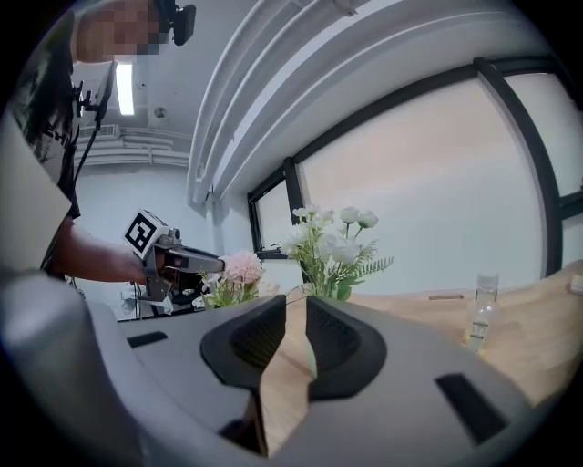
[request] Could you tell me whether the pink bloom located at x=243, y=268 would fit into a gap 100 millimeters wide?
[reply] Yes
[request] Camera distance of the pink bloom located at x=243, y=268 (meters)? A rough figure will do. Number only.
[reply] 0.23
